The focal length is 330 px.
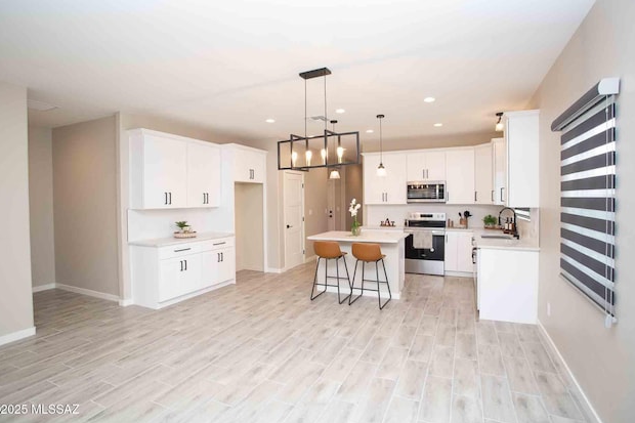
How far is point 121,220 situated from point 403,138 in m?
5.37

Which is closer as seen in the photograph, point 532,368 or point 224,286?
point 532,368

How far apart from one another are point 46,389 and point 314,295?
10.7 ft

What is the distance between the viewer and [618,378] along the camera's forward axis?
6.15 feet

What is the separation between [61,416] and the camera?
2281 mm

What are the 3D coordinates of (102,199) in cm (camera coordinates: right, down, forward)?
(-322, -18, 496)

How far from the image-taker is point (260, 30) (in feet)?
8.21

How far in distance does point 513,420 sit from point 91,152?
6048 millimetres

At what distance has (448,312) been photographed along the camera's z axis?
14.0 ft

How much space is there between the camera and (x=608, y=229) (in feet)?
6.31

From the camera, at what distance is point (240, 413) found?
229 cm

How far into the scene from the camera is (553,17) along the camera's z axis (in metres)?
2.37

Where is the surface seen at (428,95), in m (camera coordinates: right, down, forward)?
(1.38, -1.43, 4.09)

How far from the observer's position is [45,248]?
5583 millimetres

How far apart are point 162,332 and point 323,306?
2010 millimetres

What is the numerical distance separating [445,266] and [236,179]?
4.20 metres

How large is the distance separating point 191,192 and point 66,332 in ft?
8.06

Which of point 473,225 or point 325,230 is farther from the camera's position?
point 325,230

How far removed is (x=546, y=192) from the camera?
3363 millimetres

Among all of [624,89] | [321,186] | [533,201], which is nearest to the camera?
[624,89]

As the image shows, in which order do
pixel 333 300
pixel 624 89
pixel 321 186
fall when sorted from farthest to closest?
pixel 321 186 → pixel 333 300 → pixel 624 89

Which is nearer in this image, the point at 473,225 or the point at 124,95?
the point at 124,95

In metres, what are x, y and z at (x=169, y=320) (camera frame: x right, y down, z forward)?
(-1.85, 1.36, 4.14)
